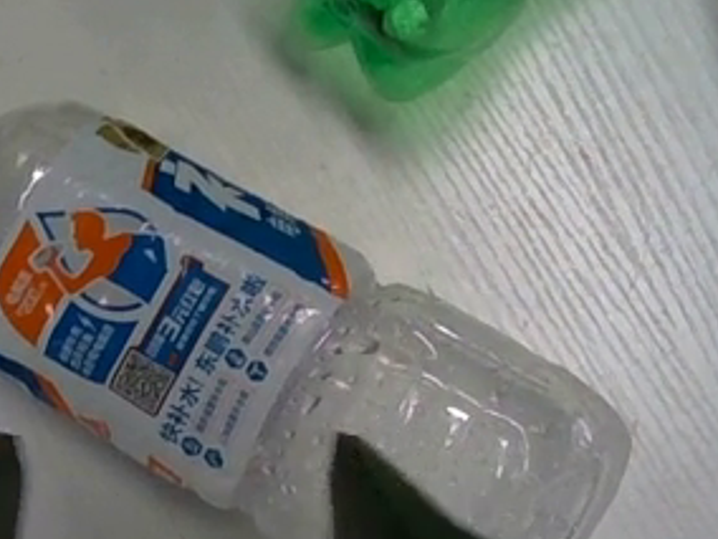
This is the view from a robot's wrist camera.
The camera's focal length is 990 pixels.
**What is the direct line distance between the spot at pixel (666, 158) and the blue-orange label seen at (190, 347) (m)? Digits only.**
0.137

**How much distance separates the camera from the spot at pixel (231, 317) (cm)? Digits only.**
20.6

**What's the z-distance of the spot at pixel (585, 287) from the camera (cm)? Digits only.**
26.6

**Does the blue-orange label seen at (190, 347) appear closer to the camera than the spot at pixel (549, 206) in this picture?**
yes

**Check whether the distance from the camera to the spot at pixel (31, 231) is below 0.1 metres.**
no

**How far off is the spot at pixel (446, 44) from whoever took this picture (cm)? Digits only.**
22.5

